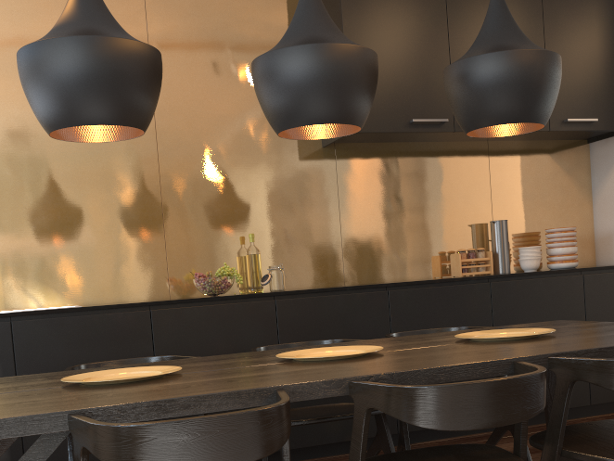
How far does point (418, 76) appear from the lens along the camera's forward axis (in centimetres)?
478

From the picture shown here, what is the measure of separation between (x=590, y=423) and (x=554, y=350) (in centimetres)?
37

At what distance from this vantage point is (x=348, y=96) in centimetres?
257

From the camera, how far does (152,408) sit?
1918mm

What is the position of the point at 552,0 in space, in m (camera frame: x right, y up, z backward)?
(1.49, 1.38, -5.11)

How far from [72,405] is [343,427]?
2491 millimetres

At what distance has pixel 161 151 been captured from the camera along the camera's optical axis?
4.76 m

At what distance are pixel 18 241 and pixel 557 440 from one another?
3224mm

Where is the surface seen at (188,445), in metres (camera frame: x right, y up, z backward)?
(-0.24, -0.44, -1.66)

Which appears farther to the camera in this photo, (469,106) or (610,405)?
(610,405)

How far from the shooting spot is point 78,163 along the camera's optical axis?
461cm

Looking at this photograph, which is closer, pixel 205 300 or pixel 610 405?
pixel 205 300

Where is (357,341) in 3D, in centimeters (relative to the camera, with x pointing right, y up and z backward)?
(20, -44, -320)

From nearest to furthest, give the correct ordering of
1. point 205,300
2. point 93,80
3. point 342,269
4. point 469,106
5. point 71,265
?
point 93,80 < point 469,106 < point 205,300 < point 71,265 < point 342,269

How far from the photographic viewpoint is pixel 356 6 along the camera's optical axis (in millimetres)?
4693

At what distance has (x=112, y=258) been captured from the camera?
4.63 m

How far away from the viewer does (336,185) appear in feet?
16.7

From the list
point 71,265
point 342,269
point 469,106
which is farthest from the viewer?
point 342,269

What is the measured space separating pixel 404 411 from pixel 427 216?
3.44m

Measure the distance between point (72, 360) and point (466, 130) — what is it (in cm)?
212

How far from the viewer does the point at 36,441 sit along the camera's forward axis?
1.90 m

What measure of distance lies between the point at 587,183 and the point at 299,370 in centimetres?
394

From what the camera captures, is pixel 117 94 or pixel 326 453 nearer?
pixel 117 94
